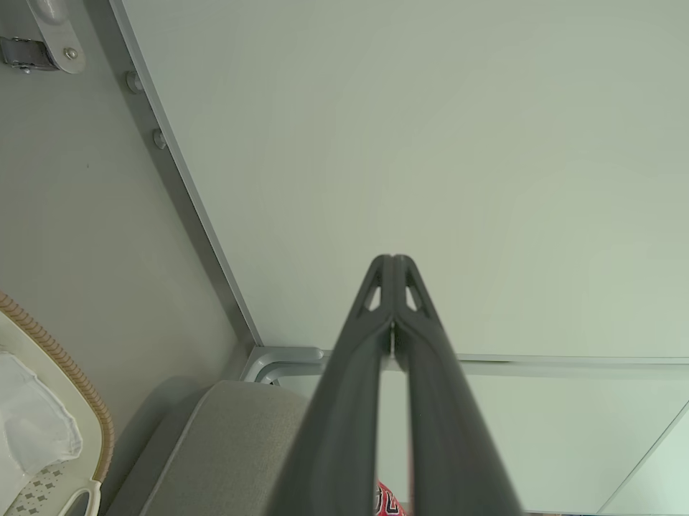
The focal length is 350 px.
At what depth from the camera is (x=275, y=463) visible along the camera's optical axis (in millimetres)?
567

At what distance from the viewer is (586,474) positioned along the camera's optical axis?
1005 millimetres

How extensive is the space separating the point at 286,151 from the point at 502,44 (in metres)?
0.363

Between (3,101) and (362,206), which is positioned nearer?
(3,101)

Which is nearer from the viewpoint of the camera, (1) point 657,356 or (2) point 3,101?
(2) point 3,101

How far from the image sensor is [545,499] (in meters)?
1.142

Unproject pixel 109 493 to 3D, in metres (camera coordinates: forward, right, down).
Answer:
(0.572, -0.367, 0.370)

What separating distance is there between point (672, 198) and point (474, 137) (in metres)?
0.334

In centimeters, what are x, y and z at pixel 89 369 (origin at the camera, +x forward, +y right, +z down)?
(55.5, -38.2, 16.8)

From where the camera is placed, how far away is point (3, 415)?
0.384 m

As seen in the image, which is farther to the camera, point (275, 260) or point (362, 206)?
point (275, 260)

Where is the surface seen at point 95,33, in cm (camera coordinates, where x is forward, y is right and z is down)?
(55.3, -38.9, -35.2)

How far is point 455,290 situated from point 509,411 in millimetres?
425

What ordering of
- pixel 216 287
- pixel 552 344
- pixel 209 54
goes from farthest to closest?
pixel 216 287
pixel 552 344
pixel 209 54

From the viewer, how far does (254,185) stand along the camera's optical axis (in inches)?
25.54

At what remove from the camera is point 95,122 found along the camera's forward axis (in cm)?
56.2

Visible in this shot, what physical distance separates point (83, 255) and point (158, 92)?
0.918ft

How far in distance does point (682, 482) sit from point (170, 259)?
1.543 metres

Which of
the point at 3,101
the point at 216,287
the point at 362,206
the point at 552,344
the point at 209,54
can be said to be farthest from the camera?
the point at 216,287

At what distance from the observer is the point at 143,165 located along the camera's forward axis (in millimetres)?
655

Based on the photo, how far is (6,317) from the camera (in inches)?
12.87

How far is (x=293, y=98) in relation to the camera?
0.541m

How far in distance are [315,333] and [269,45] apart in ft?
2.016
